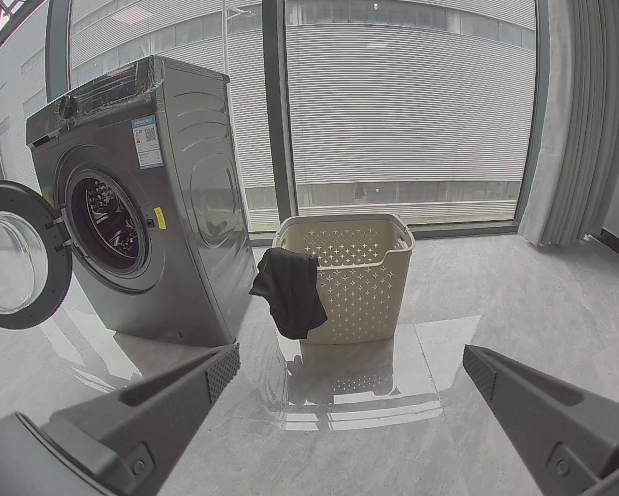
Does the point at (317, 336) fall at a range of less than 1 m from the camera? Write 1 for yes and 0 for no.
1
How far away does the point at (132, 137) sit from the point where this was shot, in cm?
44.7 cm
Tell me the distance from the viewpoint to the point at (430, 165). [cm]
117.8 cm
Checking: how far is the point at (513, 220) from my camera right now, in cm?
128.3 cm
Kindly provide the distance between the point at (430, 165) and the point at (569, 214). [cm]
91.1 cm
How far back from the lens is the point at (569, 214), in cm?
91.1 cm
